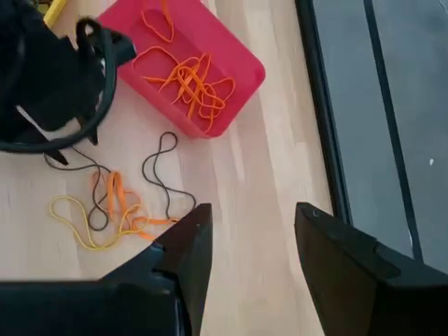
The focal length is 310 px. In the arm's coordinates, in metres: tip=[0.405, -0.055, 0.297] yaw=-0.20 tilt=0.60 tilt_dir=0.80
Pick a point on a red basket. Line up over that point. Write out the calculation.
Red basket: pixel (190, 64)
Where the gripper would land: (149, 212)
Gap right in the picture ≈ 0.048 m
Gap up in the picture ≈ 0.205 m
Picture right, in the arm's axes = (cos(yaw), sin(yaw)) = (cos(-0.20), sin(-0.20)) = (0.980, -0.199)
Picture up, in the arm's axes = (-sin(yaw), cos(yaw)) = (0.199, 0.980)
Move = gap right * picture right + gap up * picture up = 0.048 * (0.980, -0.199) + 0.205 * (0.199, 0.980) = (0.088, 0.191) m
Goal = tip + move = (0.405, -0.055) + (0.088, 0.191) = (0.493, 0.136) m
Length of the move = sqrt(0.088^2 + 0.191^2) = 0.210 m
Lined up already (within 0.02 m)? 0.210 >= 0.02, so no
